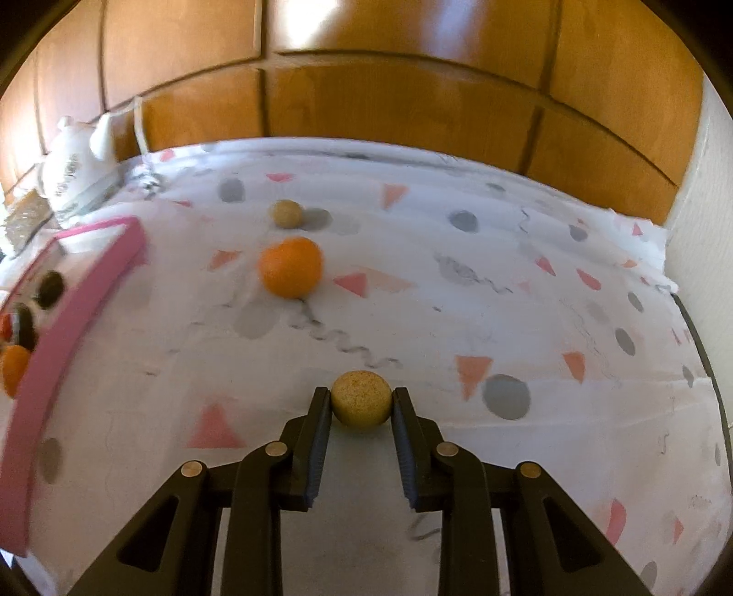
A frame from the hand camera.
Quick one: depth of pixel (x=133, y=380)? about 12.0 cm
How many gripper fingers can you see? I can see two gripper fingers.
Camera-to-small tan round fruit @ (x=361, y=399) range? about 10.7 cm
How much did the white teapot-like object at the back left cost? I can't tell its price from a photo.
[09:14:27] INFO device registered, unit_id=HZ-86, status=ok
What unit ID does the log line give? The unit ID in the log line is HZ-86.
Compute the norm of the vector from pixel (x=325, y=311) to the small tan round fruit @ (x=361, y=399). about 7.4 cm
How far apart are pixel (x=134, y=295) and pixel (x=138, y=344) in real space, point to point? about 5.1 cm
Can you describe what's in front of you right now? My dark gripper holds a small tan round object over a white tablecloth with a colourful pattern, with an orange fruit and another small round object further back, a pink-sided container of round items on the left, and wooden panels behind.
